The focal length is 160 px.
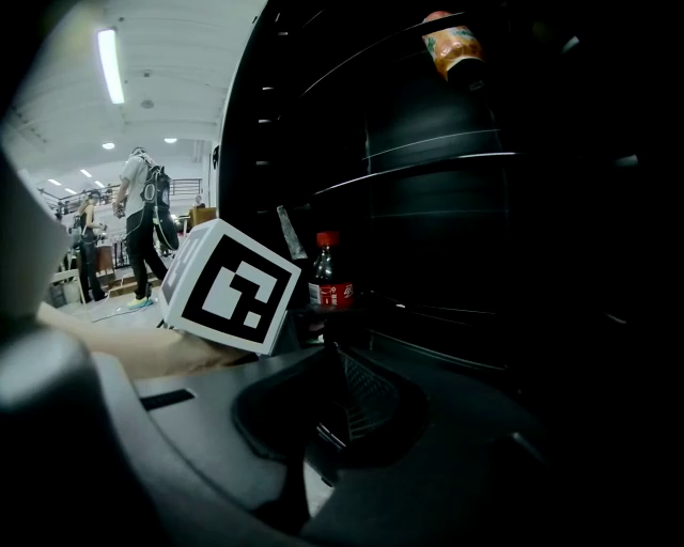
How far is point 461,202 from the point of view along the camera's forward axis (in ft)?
0.773

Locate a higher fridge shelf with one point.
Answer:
[428, 159]

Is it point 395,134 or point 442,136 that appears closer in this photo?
point 442,136

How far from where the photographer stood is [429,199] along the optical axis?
27.3 centimetres

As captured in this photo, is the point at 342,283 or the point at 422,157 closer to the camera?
the point at 342,283

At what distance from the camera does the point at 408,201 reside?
0.301 meters

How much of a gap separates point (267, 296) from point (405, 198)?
32.0 cm

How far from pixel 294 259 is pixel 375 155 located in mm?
304

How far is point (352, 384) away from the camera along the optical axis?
0.292ft

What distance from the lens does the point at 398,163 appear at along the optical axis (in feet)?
0.963

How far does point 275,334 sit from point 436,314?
0.315 metres

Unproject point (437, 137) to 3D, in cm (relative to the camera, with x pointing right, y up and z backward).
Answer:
(18.1, 25.4, -22.7)

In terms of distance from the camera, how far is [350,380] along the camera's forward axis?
0.298 ft

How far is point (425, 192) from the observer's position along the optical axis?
27.4cm

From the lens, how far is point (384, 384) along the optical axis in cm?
6.9

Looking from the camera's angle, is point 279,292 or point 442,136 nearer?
point 279,292

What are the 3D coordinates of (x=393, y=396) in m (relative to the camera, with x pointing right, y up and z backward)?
(0.024, -0.058, -0.061)

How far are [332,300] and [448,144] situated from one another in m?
0.339
